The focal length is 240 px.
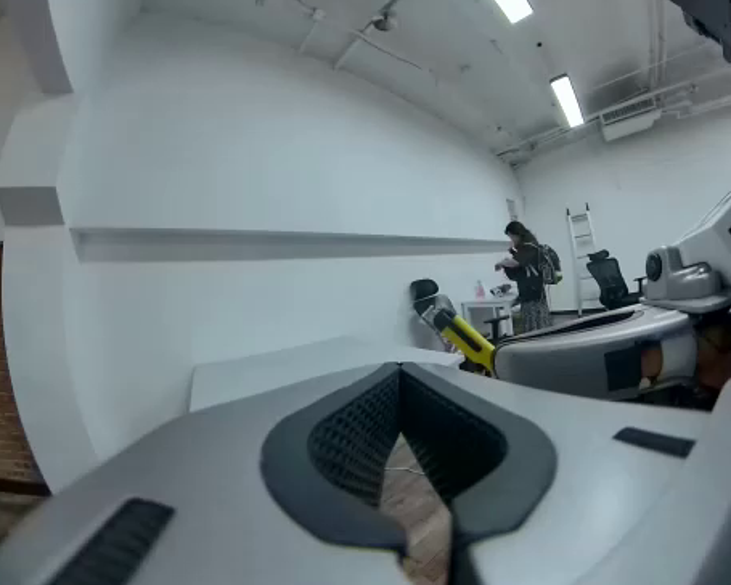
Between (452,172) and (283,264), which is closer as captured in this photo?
(283,264)

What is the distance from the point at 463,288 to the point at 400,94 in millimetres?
2156

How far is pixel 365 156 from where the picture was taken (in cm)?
167.8

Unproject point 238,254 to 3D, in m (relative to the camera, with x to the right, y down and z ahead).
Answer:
(-0.737, -0.198, 1.336)

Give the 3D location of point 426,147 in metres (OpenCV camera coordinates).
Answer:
(0.593, -1.452, 2.089)

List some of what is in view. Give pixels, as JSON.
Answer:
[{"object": "knife", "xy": [460, 331]}]

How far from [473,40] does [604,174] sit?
9.344 feet

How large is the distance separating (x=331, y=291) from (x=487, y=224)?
6.923ft

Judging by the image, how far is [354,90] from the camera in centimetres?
163.0

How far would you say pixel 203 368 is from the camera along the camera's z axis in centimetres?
114.1

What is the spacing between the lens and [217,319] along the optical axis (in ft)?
4.18

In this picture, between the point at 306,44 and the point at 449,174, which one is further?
the point at 449,174

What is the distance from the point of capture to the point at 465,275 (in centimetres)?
248.6

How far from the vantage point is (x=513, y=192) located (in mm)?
3204

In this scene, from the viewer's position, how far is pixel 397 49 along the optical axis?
1.47 metres

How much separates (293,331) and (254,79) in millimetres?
1680

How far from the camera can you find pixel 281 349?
1460 mm
